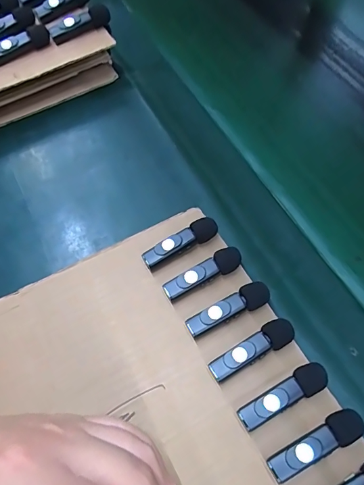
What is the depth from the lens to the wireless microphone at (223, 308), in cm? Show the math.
Edge pixels: (189, 331), (268, 288)
Physical size across the view ≈ 6.7 cm
Apparent size = √((268 − 189)² + (331 − 288)²) = 90 px
Focal length ≈ 390 px
Depth = focal length × physical size ÷ apparent size = 390 × 6.7 ÷ 90 = 29.0 cm
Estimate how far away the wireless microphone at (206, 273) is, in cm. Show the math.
Edge pixels: (165, 293), (240, 252)
Physical size across the view ≈ 6.7 cm
Apparent size = √((240 − 165)² + (293 − 252)²) = 85 px
Depth = focal length × physical size ÷ apparent size = 390 × 6.7 ÷ 85 = 30.7 cm
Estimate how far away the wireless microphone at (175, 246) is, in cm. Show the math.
Edge pixels: (145, 263), (216, 223)
Physical size across the view ≈ 6.7 cm
Apparent size = √((216 − 145)² + (263 − 223)²) = 81 px
Depth = focal length × physical size ÷ apparent size = 390 × 6.7 ÷ 81 = 32.3 cm
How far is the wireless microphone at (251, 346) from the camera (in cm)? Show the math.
Edge pixels: (211, 373), (291, 325)
Physical size across the view ≈ 6.6 cm
Apparent size = √((291 − 211)² + (373 − 325)²) = 93 px
Depth = focal length × physical size ÷ apparent size = 390 × 6.6 ÷ 93 = 27.7 cm
